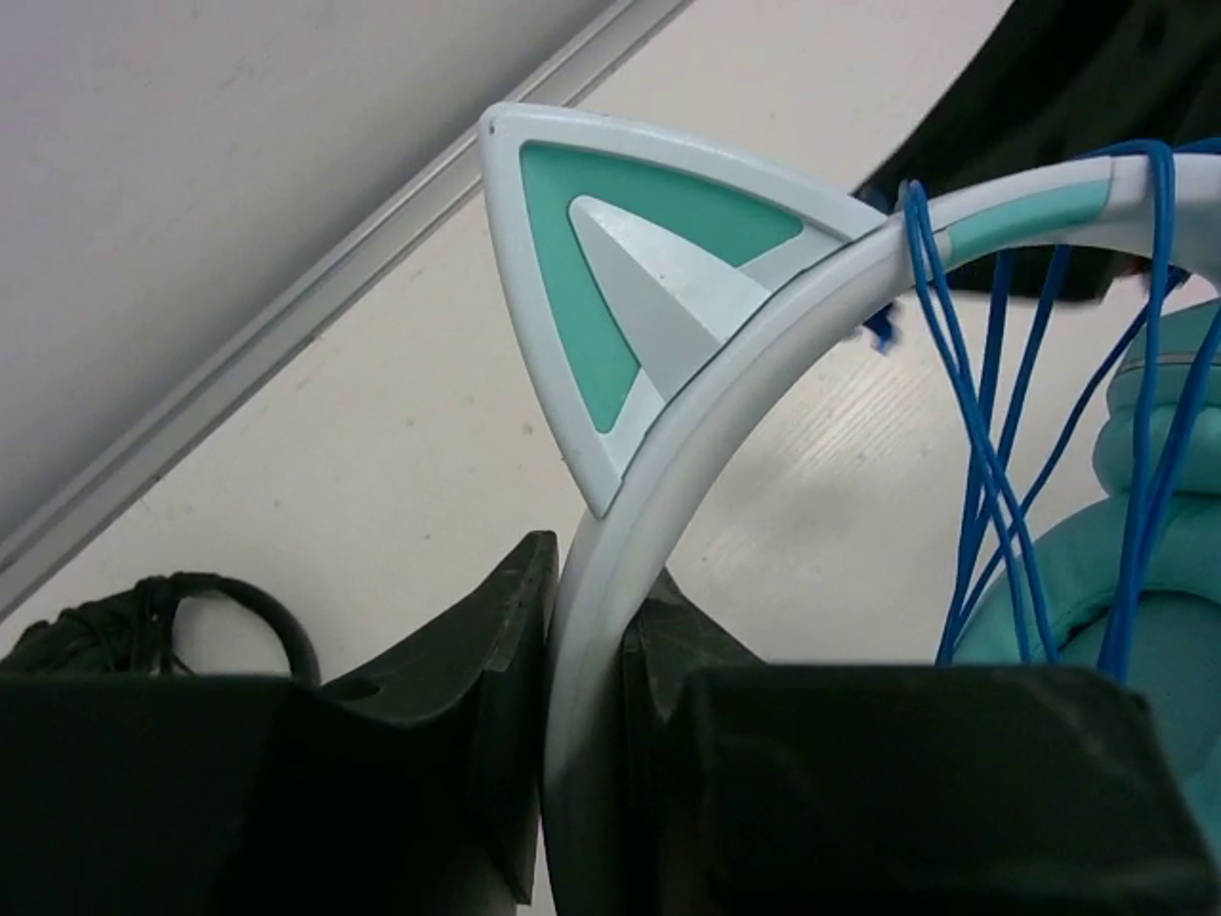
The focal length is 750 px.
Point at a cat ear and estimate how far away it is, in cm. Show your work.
Position in the image: (632, 249)
Edge pixels: (483, 120), (720, 347)
Size in pixels = sqrt((720 - 483)^2 + (347 - 120)^2) = 328 px
Real size: about 4.1 cm
Depth = focal length * real size / size in pixels = 750 * 4.1 / 328 = 9.4 cm
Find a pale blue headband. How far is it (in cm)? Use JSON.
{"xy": [764, 384], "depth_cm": 9.4}
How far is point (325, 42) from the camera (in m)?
0.462
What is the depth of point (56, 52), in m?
0.363
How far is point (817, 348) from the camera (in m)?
0.095
